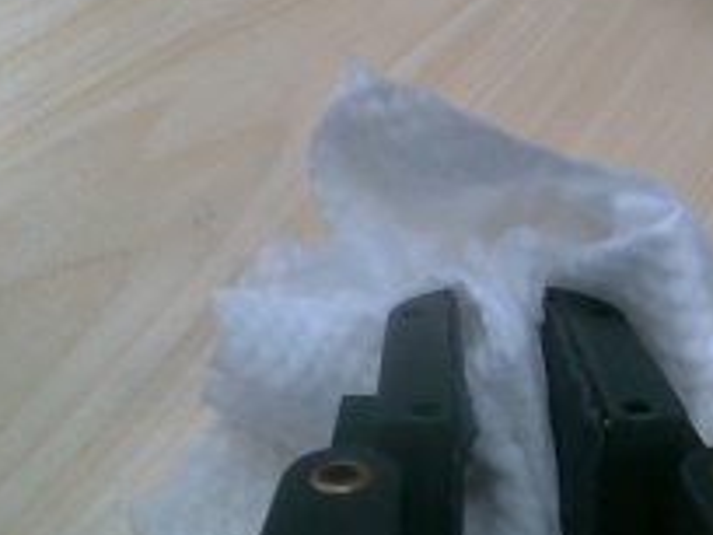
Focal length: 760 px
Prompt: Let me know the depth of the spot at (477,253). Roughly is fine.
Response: The depth is 4 inches.

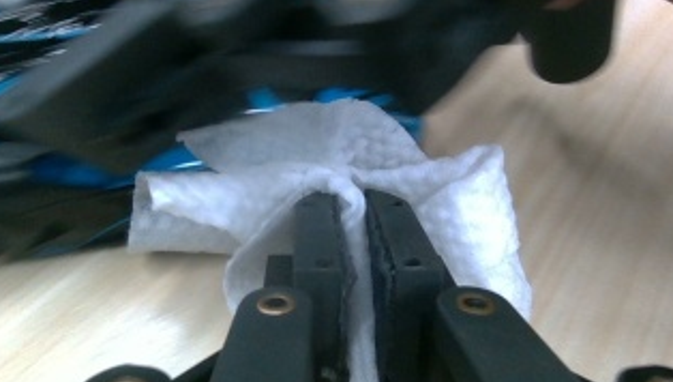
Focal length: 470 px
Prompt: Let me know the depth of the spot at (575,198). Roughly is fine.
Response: The depth is 6 inches.

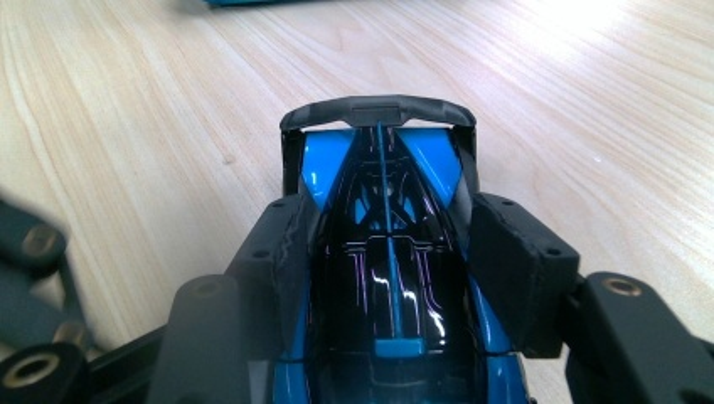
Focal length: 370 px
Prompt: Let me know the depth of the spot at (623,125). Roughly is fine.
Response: The depth is 7 inches.

